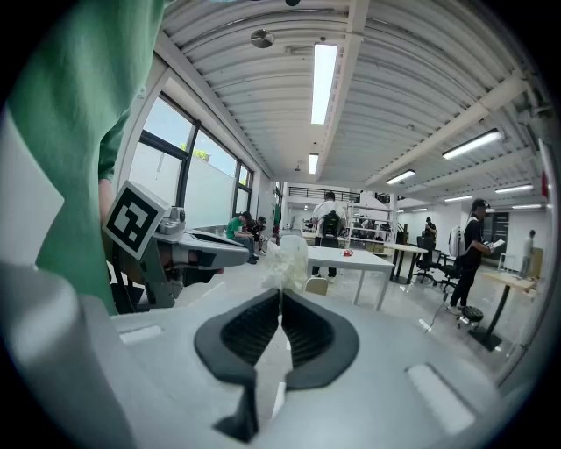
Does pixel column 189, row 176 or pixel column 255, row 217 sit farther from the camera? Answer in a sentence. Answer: Pixel column 255, row 217 is more distant.
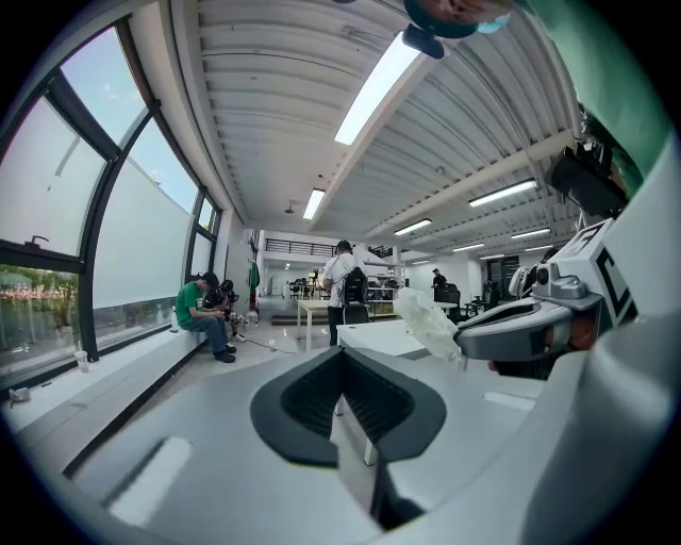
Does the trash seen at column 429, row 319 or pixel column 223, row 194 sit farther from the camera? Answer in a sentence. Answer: Pixel column 223, row 194 is more distant.
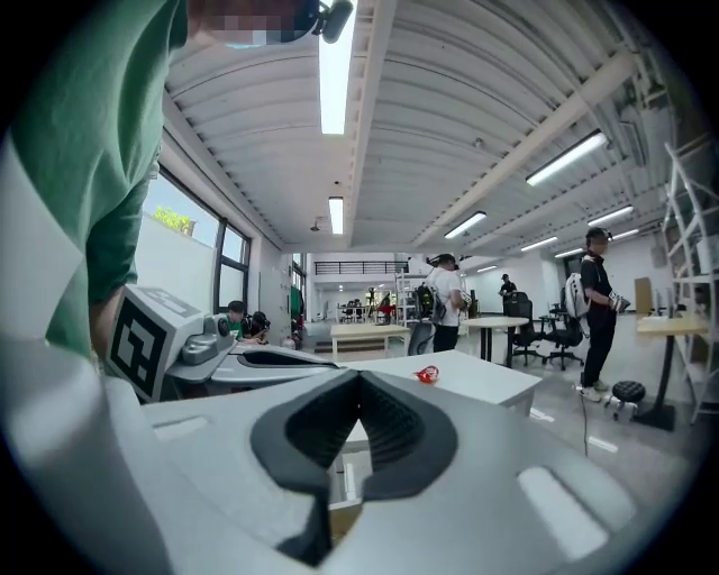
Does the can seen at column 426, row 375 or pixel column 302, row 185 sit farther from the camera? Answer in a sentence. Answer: Pixel column 302, row 185 is more distant.
